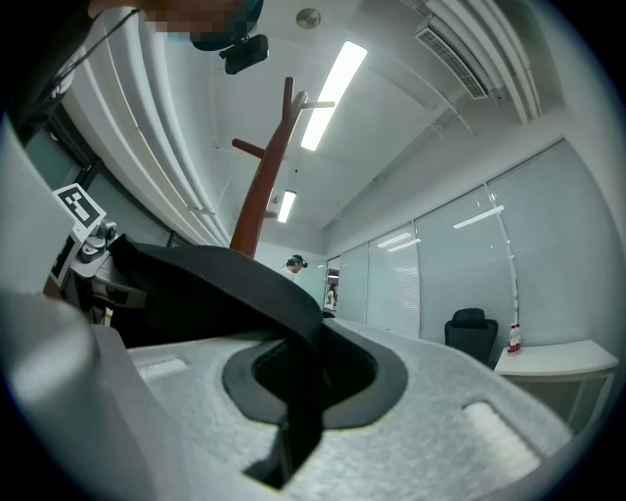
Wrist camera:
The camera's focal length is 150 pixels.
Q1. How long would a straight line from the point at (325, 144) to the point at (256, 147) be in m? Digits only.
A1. 2.35

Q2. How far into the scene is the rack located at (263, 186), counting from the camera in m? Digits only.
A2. 0.20

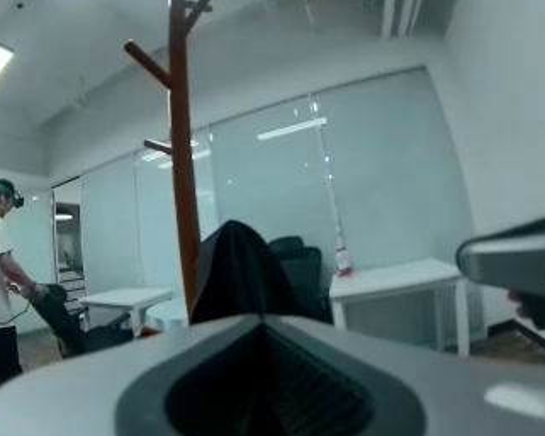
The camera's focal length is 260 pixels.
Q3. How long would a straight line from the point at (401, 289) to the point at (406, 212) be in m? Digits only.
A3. 0.86

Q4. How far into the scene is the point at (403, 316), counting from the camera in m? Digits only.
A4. 2.01

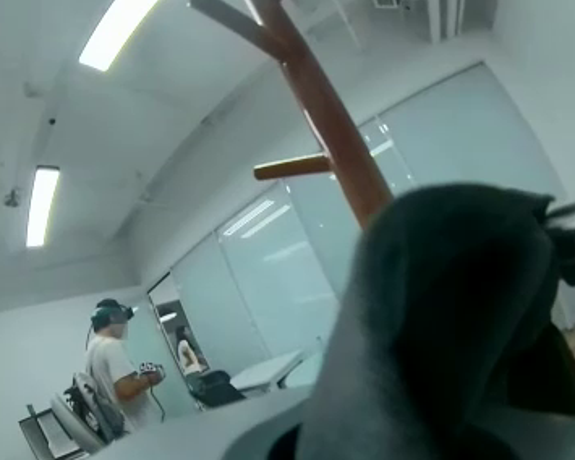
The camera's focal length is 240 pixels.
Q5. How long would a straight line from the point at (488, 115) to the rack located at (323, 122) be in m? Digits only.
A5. 2.39

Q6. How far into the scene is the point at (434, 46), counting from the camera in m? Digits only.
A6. 1.84

